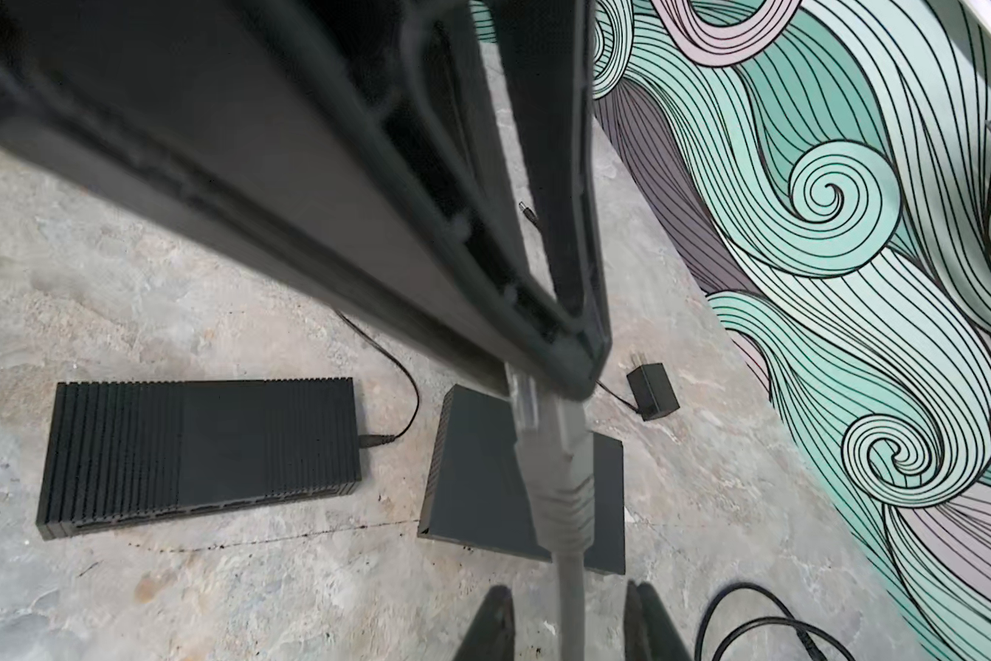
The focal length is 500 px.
Relative to where the hand is now, is the long ribbed black switch at [157, 450] left or right? Answer in JSON.
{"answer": "left"}
Quick check: fingertips to the long ribbed black switch at [157, 450], along the approach axis, how far (cm)? Answer in JSON.
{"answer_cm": 14.3}
